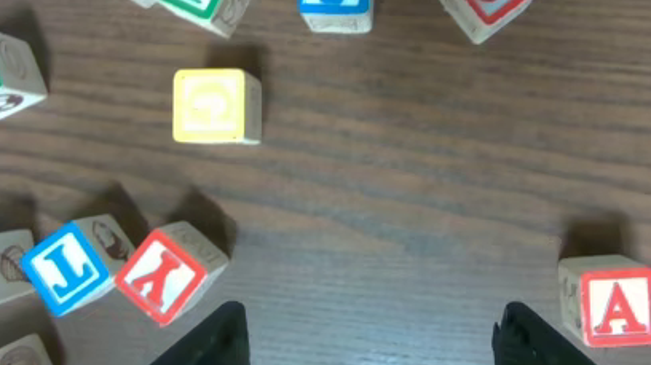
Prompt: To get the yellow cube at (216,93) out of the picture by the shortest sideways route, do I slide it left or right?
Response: left

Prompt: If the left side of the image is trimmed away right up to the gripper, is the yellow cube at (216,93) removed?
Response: yes

